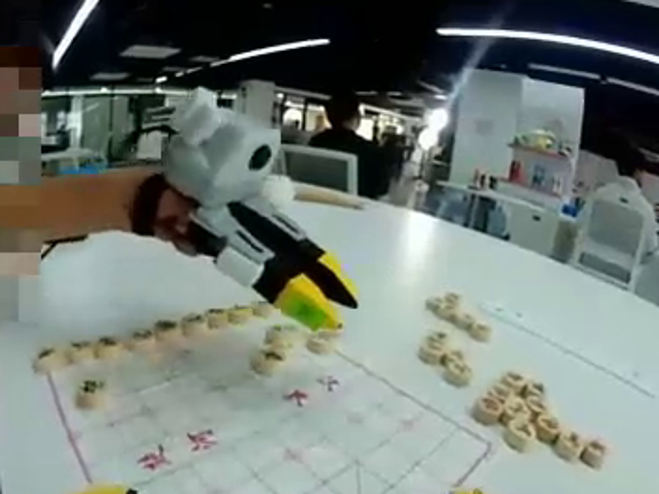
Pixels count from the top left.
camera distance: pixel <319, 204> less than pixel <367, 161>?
yes
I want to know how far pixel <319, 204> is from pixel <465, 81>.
4862 mm
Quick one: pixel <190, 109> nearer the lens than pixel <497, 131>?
yes
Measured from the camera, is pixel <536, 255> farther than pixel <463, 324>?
yes
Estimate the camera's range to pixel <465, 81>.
5010 mm
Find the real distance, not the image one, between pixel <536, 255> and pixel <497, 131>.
4380 mm
